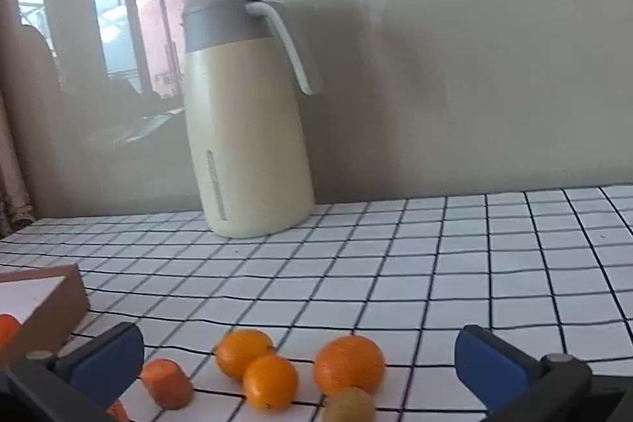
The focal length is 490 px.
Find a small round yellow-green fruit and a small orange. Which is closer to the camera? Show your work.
Small round yellow-green fruit: pixel (350, 413), depth ≈ 22.0 cm
Small orange: pixel (238, 348), depth ≈ 28.2 cm
Comparison: 22.0 < 28.2
Closer: small round yellow-green fruit
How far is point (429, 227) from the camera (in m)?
0.478
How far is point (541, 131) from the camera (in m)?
0.518
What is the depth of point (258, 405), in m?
0.252
